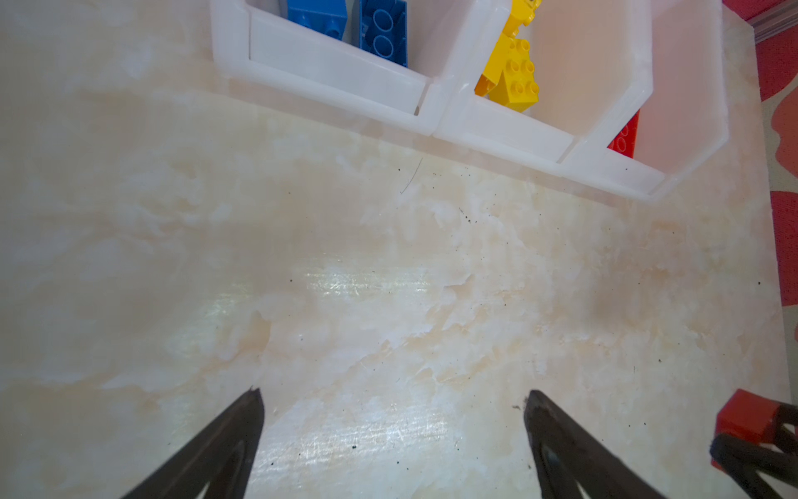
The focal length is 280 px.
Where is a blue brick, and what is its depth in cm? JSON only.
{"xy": [380, 37], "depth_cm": 17.1}
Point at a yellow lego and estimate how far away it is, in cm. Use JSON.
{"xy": [516, 90], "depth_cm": 21.1}
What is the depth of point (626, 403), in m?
0.272
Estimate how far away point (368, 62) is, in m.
0.145
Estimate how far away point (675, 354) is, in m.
0.310
